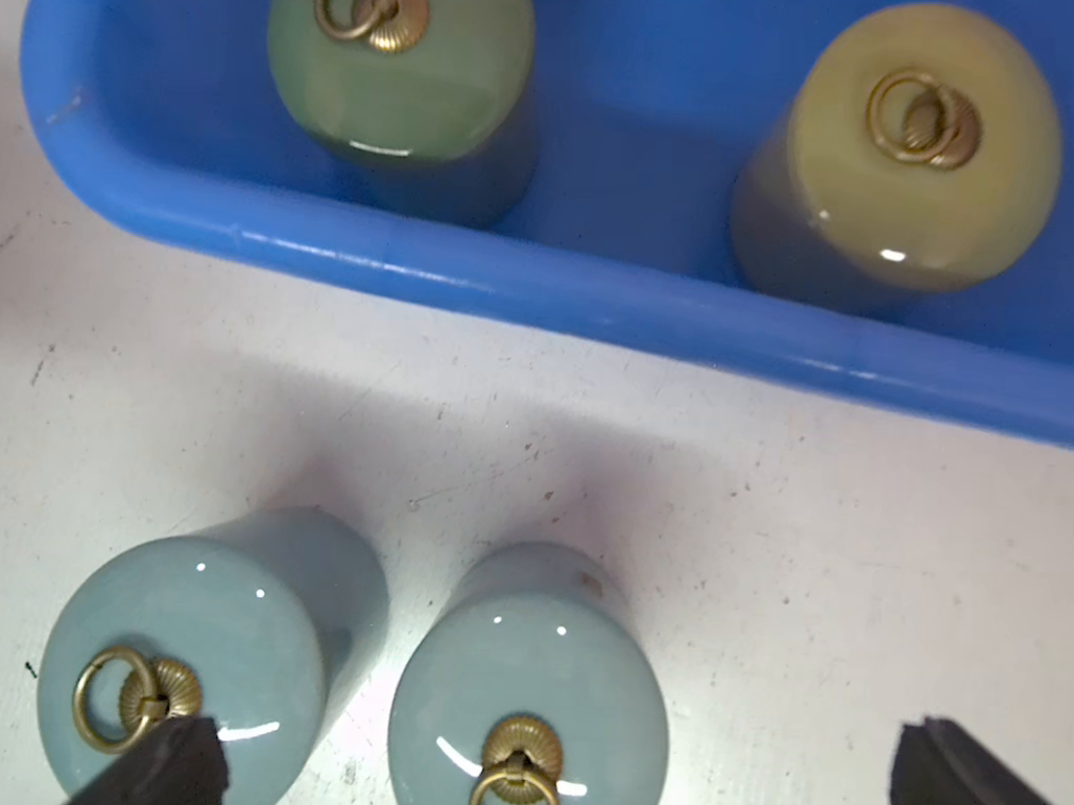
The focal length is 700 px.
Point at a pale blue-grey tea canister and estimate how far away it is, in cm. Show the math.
Location: (531, 713)
Endpoints: (394, 790), (649, 668)
Apparent size = sqrt((649 - 394)^2 + (790 - 668)^2) = 283 px
Real size ≈ 7.7 cm
Depth = focal length * real size / apparent size = 700 * 7.7 / 283 = 19.0 cm
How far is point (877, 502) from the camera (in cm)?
28.6
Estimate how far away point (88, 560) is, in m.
0.284
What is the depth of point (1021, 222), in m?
0.199
